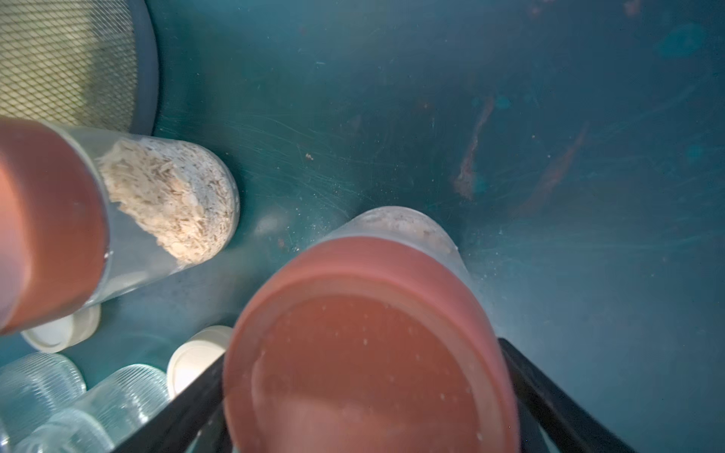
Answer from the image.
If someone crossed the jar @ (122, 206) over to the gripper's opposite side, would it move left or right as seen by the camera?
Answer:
Right.
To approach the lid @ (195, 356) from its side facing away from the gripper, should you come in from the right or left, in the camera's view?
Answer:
Left.
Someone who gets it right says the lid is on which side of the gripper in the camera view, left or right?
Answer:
Left.
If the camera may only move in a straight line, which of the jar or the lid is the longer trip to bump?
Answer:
The lid.
